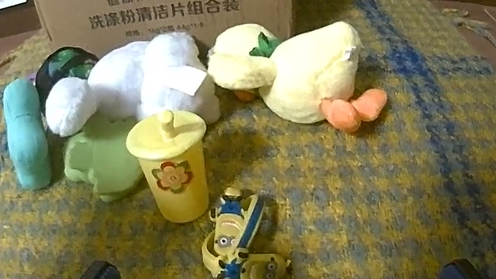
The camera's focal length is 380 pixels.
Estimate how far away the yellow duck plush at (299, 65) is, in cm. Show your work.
Actual span ≈ 6.0 cm
Edge pixels: (289, 120), (306, 32)
Span in pixels = √((306 − 289)² + (120 − 32)²) = 90 px
Distance = focal length × actual span ÷ span in pixels = 380 × 6.0 ÷ 90 = 25.3 cm
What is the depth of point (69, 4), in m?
0.281
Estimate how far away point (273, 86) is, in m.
0.248
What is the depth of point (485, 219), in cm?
21.0
